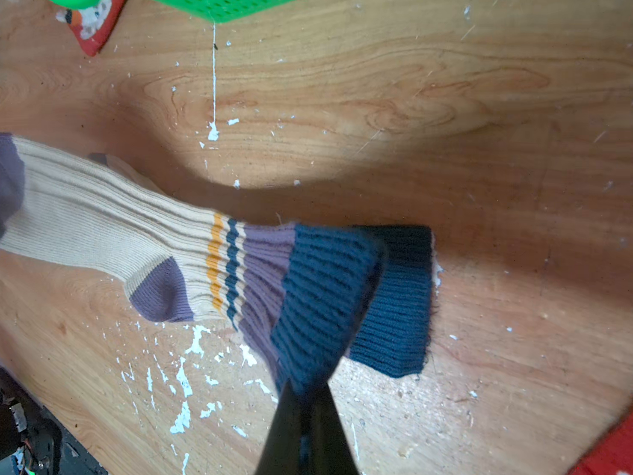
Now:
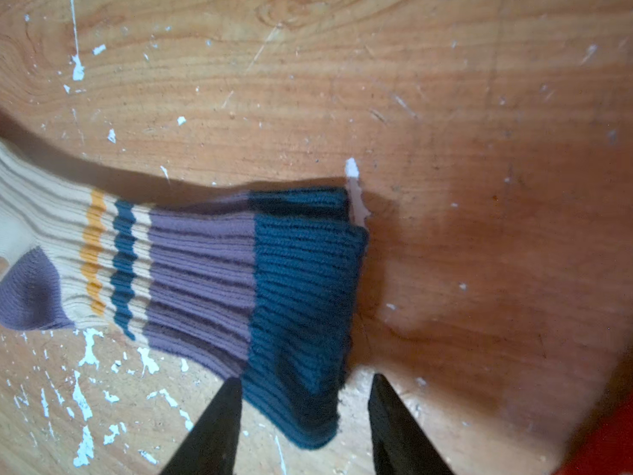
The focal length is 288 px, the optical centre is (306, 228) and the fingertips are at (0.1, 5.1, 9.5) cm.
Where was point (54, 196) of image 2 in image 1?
[184, 218]
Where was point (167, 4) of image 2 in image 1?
[293, 99]
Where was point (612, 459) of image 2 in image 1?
[612, 462]
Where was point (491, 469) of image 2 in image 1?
[523, 463]
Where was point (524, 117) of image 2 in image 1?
[561, 220]
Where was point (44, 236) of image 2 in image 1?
[175, 248]
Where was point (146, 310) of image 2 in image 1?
[241, 307]
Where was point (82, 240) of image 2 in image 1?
[207, 251]
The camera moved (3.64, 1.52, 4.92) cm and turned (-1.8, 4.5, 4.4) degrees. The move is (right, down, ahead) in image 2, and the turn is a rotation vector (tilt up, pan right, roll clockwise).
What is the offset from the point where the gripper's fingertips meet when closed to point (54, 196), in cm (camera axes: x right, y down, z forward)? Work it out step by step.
Same point in image 1: (184, 218)
Lens distortion: small
Corrected for the turn = (184, 218) rotated by (1.8, -4.5, -4.4) degrees = (155, 219)
Shift in x = 155 - 54 = 101 px
Pixels from centre = 155 - 306 = -151 px
Depth = (focal length * move right - pixels from centre * move ahead) / shift = (288 * 3.64 - (-151) * 4.92) / 101 = (1048.32 - (-742.92)) / 101 = 1791.24 / 101 = 17.7 cm
Right of the camera ~ -15.5 cm
Down from the camera ~ -1.8 cm
Offset = (right, down, depth) - fingertips = (-15.5, -1.8, 17.7) - (0.1, 5.1, 9.5) = (-15.6, -6.9, 8.2) cm
Between the fingers? no
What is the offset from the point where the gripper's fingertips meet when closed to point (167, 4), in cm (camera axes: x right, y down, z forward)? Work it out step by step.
Same point in image 1: (293, 99)
Lens distortion: small
Corrected for the turn = (293, 99) rotated by (1.8, -4.5, -4.4) degrees = (259, 89)
Shift in x = 259 - 167 = 92 px
Pixels from centre = 259 - 306 = -47 px
Depth = (focal length * move right - pixels from centre * move ahead) / shift = (288 * 3.64 - (-47) * 4.92) / 92 = (1048.32 - (-231.24)) / 92 = 1279.56 / 92 = 13.9 cm
Right of the camera ~ -6.7 cm
Down from the camera ~ -10.1 cm
Offset = (right, down, depth) - fingertips = (-6.7, -10.1, 13.9) - (0.1, 5.1, 9.5) = (-6.8, -15.2, 4.4) cm
Between the fingers? no
